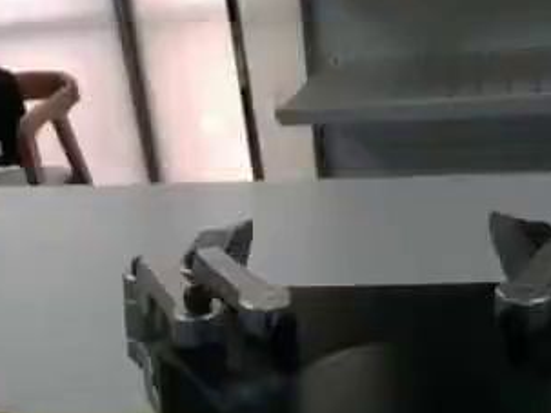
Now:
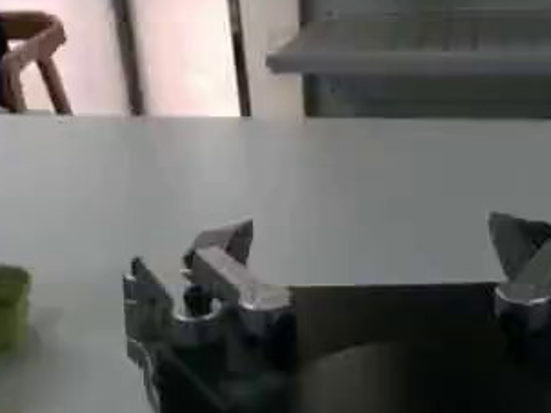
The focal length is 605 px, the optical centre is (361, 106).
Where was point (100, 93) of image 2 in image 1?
[115, 148]
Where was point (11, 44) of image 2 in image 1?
[28, 105]
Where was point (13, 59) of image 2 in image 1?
[30, 120]
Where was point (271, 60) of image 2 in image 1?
[280, 113]
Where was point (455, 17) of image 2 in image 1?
[459, 59]
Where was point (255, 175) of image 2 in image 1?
[265, 243]
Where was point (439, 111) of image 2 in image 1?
[448, 153]
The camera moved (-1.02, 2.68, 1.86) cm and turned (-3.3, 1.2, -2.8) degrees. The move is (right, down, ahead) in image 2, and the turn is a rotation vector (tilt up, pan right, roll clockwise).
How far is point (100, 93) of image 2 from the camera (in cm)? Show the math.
Match in image 1: (115, 148)
Lens distortion: small
With the camera's turn undone = (115, 148) rotated by (3.3, -1.2, 2.8) degrees = (100, 101)
Disparity in y = 101 − 93 = 8 px, too small to triangulate
Depth by eye ≈ 206.1 cm
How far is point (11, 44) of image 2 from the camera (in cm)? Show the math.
Match in image 1: (28, 105)
Lens distortion: small
With the camera's turn undone = (28, 105) rotated by (3.3, -1.2, 2.8) degrees = (12, 53)
Disparity in y = 53 − 44 = 9 px, too small to triangulate
Depth by eye ≈ 188.1 cm
